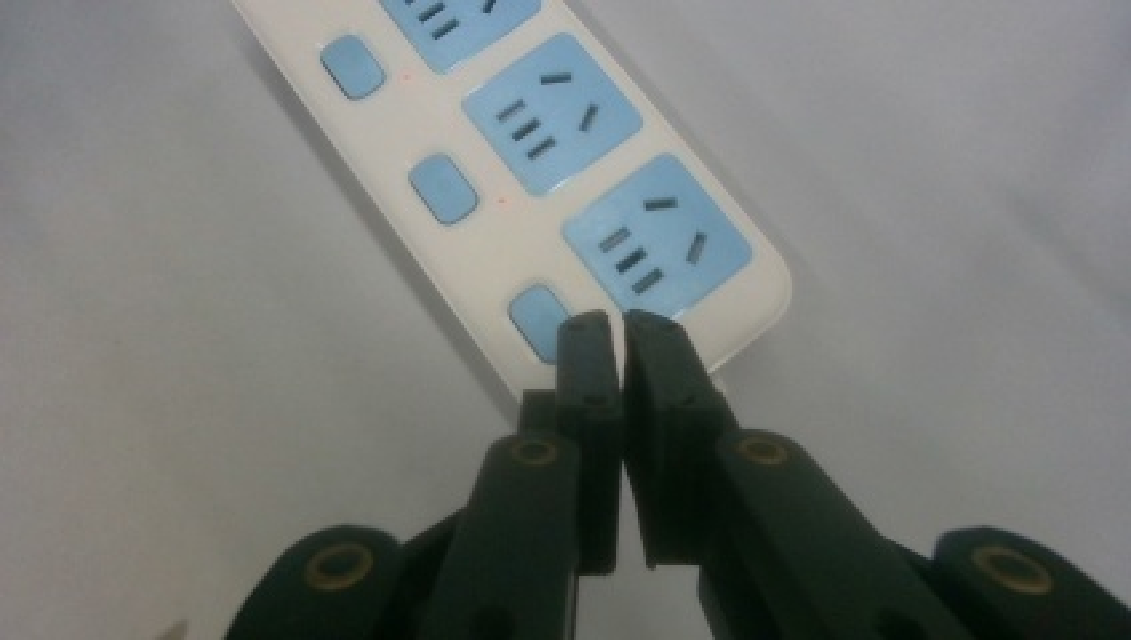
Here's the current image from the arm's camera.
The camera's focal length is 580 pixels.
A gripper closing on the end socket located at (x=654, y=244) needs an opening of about 3 centimeters.
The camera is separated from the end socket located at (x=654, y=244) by 14 centimeters.
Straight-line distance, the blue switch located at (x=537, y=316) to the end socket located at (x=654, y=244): 3 centimeters.
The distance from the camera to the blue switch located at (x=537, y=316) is 14 centimeters.
